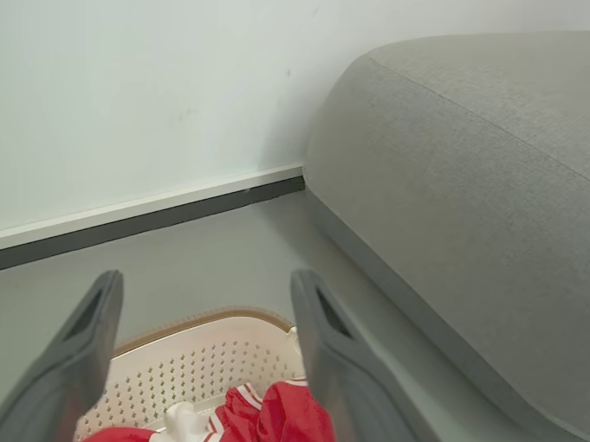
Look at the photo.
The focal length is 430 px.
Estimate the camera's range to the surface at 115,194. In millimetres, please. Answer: Somewhere near 637 mm.
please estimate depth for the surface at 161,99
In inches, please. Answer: About 23.3 in.
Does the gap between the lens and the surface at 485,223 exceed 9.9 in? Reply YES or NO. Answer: YES.
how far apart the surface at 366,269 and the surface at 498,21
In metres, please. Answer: It's about 0.618 m.
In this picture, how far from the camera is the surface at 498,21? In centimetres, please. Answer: I'd say 95.7 cm.
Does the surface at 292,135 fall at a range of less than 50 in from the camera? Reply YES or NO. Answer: YES.
